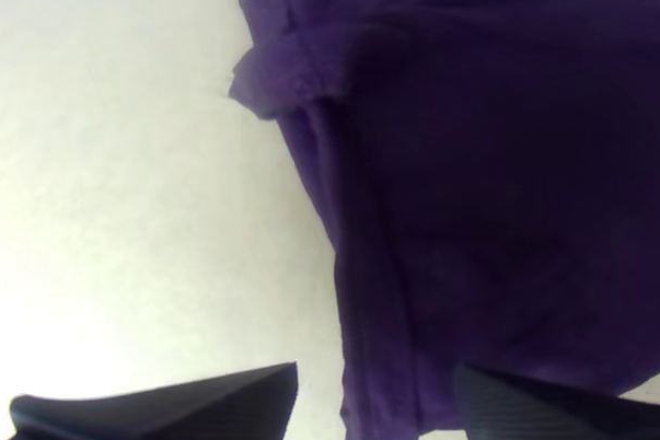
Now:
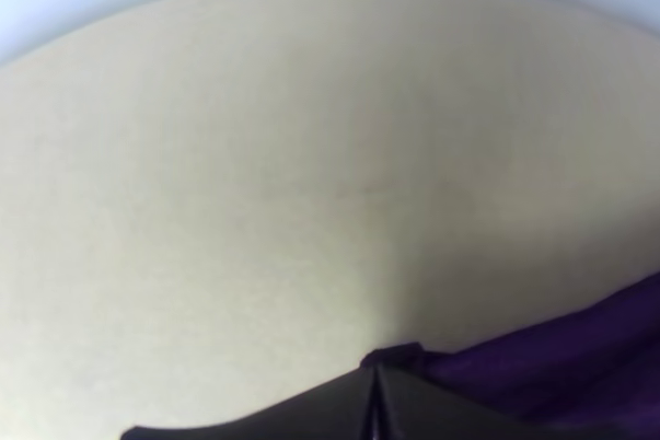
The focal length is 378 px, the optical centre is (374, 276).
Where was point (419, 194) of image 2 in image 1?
out of view
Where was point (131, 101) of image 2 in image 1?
out of view
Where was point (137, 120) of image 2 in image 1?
out of view
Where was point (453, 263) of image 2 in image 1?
out of view
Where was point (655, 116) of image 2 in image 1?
out of view
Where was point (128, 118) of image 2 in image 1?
out of view
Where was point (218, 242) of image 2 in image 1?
out of view
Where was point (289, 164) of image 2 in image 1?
out of view
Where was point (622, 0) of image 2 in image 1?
out of view
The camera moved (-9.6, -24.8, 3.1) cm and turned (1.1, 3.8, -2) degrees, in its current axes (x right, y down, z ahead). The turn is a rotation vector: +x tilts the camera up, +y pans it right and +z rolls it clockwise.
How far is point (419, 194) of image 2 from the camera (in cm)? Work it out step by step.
In image 1: out of view, so can't triangulate
Depth by eye ≈ 16.1 cm
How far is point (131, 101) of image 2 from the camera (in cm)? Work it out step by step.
In image 1: out of view, so can't triangulate
Depth by eye ≈ 13.8 cm
